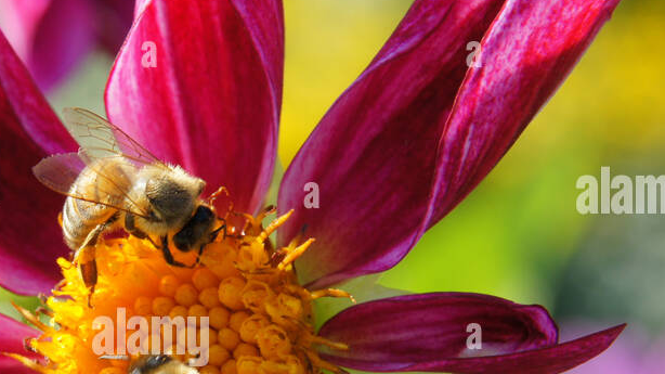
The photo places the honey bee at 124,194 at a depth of 15 centimetres.
